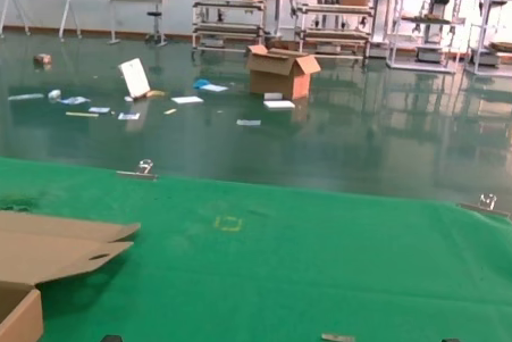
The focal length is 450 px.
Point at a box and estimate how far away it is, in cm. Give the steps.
Pixel: (278, 71)
Edge pixels: (278, 92), (285, 50)
Size in pixels = sqrt((285 - 278)**2 + (92 - 50)**2) = 43 px
True size ~ 40.3 cm
Distance from the camera = focal length * true size / size in pixels = 450 * 40.3 / 43 = 421.7 cm
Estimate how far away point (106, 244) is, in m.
0.54
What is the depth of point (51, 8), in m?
6.59
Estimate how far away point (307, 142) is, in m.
3.38
